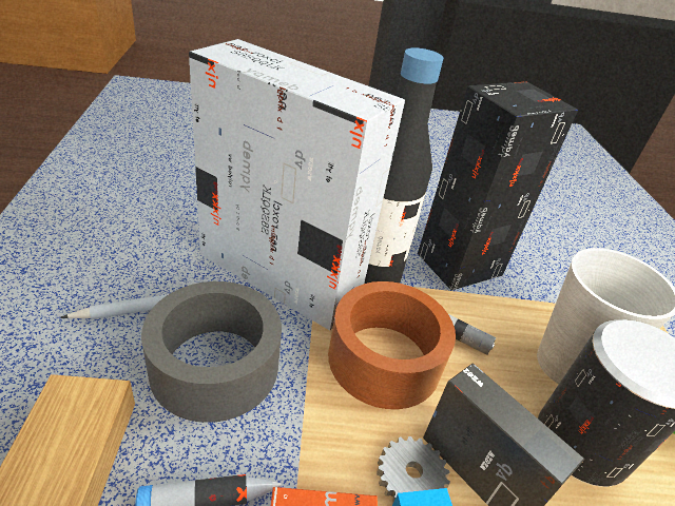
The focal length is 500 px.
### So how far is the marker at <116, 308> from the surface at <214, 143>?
167 mm

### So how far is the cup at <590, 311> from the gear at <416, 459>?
176 mm

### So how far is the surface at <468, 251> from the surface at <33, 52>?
2495 mm

